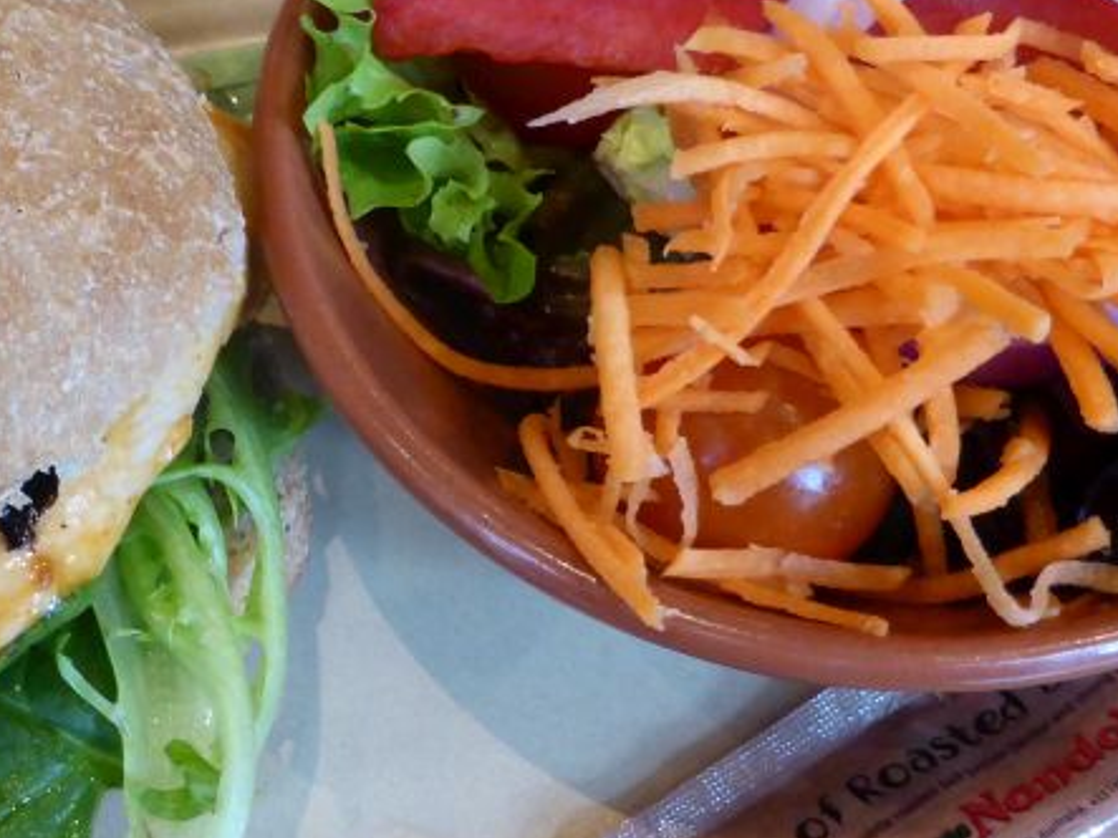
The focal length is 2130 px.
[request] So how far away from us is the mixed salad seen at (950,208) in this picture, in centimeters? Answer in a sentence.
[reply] Seen from the camera, the mixed salad seen at (950,208) lies at a depth of 20.7 centimeters.
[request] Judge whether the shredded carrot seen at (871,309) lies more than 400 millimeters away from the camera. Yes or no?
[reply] No.
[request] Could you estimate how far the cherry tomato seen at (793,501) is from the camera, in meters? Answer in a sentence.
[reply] Measured from the camera, the cherry tomato seen at (793,501) is 0.221 meters away.
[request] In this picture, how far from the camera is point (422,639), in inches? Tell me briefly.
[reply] The camera sees point (422,639) at a depth of 10.3 inches.
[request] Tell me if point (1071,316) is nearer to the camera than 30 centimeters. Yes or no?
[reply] Yes.
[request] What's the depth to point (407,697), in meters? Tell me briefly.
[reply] Point (407,697) appears at a camera distance of 0.258 meters.
